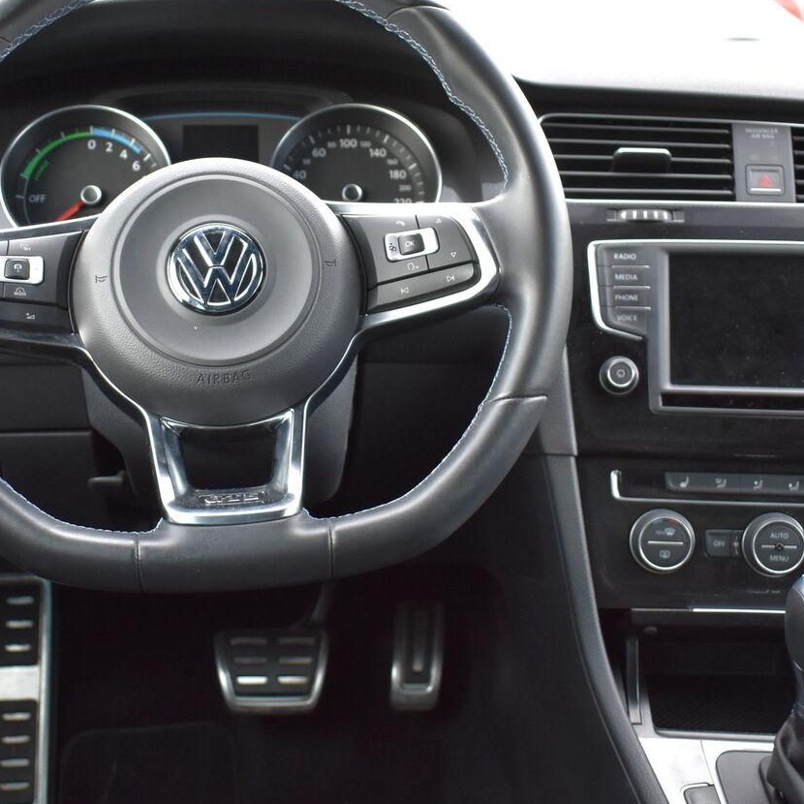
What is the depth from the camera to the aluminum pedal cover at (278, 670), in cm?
118.3
